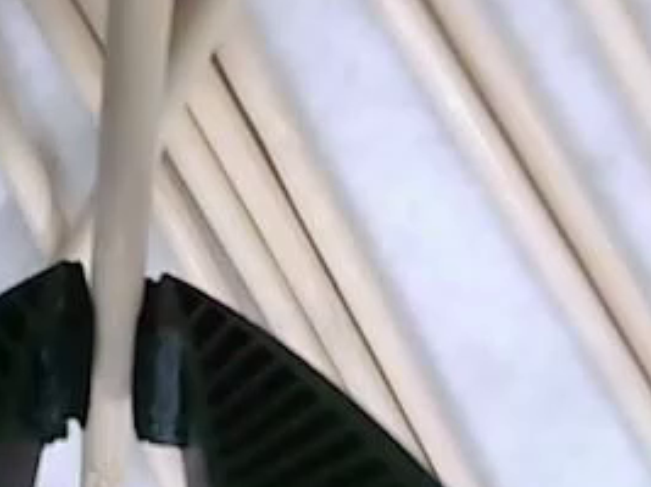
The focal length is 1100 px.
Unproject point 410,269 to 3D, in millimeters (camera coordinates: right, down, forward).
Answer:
(12, 4, 158)

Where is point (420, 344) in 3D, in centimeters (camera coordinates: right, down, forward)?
(1.4, 1.5, 16.6)

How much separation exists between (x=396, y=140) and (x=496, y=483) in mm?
66

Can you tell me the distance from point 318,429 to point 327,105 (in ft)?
0.162

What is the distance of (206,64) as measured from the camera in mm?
138

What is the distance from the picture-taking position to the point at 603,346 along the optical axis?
16.7cm

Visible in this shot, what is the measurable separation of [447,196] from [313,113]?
0.074 feet

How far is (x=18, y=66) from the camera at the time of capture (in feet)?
0.445

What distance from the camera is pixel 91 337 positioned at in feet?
0.433

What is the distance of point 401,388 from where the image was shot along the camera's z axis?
0.171 meters

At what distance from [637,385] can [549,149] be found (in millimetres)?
44

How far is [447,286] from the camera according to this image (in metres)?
0.160

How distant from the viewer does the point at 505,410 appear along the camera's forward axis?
174 millimetres

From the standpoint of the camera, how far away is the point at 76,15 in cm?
13.2

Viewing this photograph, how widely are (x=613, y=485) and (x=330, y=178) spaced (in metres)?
0.074

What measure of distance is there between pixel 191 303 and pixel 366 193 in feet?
0.107

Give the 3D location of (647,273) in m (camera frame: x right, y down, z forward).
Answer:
(0.044, 0.004, 0.162)

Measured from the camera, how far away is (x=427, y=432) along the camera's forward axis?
0.579ft
